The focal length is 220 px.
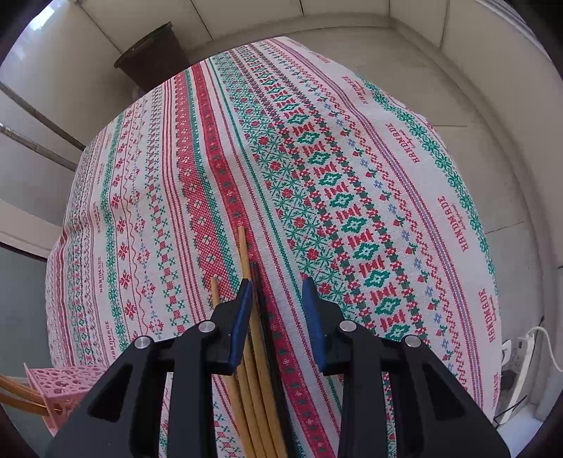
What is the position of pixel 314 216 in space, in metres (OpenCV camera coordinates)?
(0.023, -0.011, 0.136)

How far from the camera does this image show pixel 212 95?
0.621 ft

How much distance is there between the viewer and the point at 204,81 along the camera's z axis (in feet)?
0.677

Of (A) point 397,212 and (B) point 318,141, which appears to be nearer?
(A) point 397,212

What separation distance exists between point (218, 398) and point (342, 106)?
0.240 metres

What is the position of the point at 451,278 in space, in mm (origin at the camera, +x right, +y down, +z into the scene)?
(109, 29, 102)

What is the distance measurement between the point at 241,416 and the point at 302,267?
110 mm

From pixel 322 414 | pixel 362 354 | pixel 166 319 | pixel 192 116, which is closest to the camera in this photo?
pixel 362 354

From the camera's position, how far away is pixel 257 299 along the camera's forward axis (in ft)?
0.425

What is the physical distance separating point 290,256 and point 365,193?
0.064 metres

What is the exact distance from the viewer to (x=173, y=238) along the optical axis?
0.155 m

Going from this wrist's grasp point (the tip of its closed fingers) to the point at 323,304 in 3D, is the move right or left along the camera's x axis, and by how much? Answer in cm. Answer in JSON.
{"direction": "right", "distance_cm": 2.0}

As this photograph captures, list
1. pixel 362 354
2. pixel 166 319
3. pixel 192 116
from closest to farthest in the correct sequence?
pixel 362 354 < pixel 166 319 < pixel 192 116

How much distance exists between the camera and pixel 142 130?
20.8cm

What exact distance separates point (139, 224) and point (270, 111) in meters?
0.151

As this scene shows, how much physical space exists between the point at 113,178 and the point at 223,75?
0.581 feet

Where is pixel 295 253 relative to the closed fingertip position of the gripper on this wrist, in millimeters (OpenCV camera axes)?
(9, -24, 2)

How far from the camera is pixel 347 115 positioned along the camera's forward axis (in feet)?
0.480

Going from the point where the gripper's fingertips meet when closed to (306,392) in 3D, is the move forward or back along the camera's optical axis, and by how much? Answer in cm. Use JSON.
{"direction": "back", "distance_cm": 2.4}

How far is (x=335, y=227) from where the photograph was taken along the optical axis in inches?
5.13

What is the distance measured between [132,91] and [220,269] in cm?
98.2

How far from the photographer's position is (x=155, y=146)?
0.609 feet

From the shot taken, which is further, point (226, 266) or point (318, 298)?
point (226, 266)

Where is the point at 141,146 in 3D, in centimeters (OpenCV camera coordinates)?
(-15.4, -9.8, 19.5)

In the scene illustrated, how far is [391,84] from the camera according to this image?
0.464 meters

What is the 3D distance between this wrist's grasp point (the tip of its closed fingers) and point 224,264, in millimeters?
41
